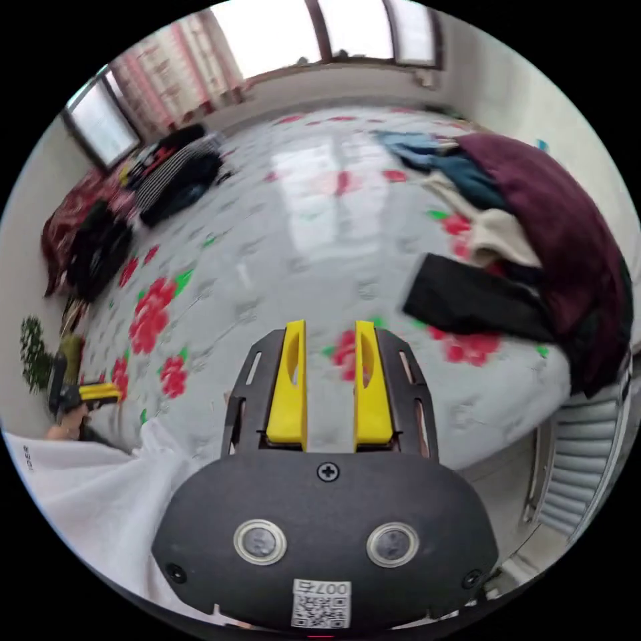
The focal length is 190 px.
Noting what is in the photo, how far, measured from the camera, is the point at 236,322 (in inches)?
14.86

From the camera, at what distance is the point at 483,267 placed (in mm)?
311

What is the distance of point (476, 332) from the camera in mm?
287

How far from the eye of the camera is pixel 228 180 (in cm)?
63.0

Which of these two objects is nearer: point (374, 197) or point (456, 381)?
point (456, 381)

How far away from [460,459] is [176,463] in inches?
23.71

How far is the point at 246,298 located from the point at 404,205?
475mm

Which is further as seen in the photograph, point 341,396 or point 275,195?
point 275,195

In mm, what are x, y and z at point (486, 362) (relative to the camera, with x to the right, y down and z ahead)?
(319, 68, 271)

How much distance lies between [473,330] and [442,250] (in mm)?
198

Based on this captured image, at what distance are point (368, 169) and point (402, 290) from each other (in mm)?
490

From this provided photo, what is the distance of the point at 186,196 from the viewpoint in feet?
1.96

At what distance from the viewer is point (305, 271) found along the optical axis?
0.39m

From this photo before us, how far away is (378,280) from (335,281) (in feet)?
0.28

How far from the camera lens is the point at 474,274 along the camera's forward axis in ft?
0.99

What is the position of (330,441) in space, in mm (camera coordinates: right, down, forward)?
(16, 191, 279)

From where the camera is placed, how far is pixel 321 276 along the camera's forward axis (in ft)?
1.25

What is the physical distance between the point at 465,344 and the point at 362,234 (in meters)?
0.33

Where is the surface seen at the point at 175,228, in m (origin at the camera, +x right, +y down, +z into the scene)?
(-0.624, -0.423, 0.588)

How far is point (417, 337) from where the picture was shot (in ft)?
1.02

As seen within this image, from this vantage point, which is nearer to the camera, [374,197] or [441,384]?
[441,384]
